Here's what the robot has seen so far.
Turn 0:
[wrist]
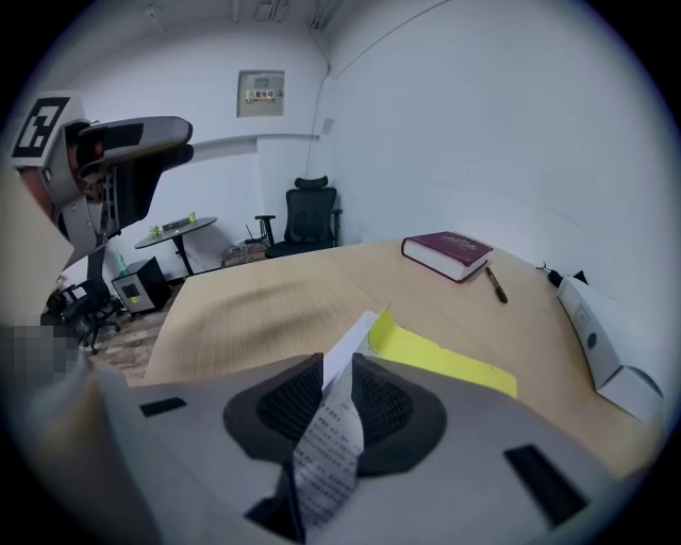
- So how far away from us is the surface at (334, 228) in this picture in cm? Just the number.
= 121.0
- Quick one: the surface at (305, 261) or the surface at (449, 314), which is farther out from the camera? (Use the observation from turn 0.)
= surface at (305, 261)
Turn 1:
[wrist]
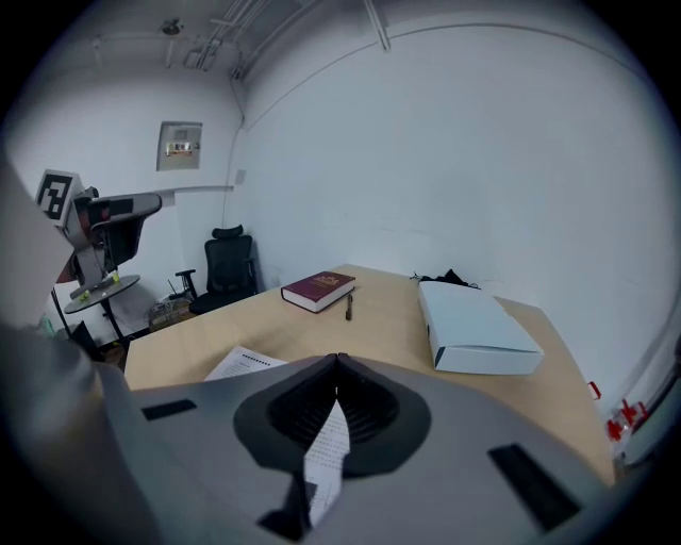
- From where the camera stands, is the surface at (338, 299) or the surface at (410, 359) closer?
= surface at (410, 359)
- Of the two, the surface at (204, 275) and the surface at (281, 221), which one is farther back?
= surface at (204, 275)
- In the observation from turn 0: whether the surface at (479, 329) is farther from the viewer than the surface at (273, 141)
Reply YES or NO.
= NO
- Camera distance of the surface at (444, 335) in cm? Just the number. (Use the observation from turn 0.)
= 17.0
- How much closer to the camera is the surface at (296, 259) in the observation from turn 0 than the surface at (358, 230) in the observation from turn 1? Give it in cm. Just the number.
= 50.5
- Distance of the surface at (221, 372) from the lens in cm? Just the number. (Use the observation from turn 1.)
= 22.0
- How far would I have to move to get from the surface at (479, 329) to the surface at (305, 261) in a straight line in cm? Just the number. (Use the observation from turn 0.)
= 32.3
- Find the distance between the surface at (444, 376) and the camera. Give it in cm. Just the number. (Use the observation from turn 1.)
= 23.4
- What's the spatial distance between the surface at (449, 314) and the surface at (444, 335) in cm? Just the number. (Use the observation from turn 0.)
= 4.7
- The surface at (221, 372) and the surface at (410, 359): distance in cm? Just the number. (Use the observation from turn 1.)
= 35.1
